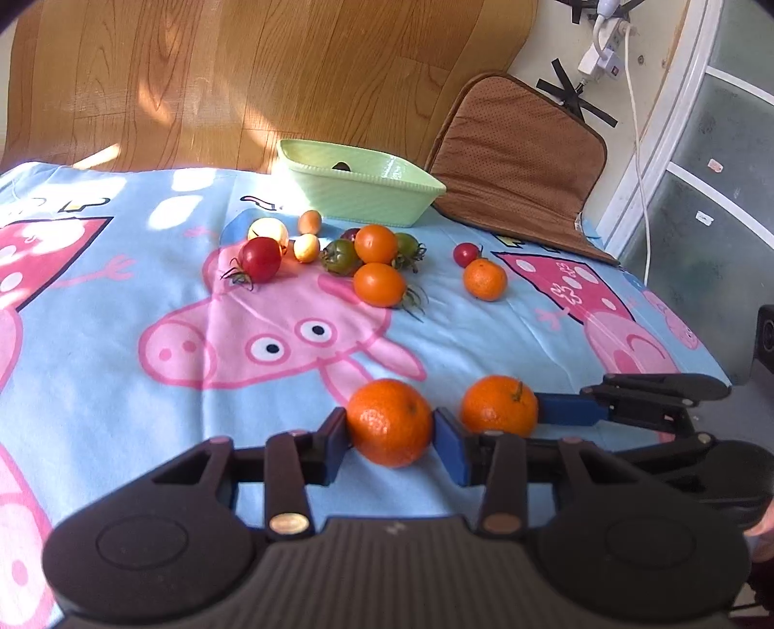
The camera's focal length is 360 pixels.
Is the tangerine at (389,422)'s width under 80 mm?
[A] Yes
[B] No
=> [A]
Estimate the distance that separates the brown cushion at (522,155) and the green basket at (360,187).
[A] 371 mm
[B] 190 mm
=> [A]
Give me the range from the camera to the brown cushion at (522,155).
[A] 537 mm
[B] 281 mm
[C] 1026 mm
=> [A]
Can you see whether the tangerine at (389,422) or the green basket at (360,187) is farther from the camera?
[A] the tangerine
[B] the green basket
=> [B]
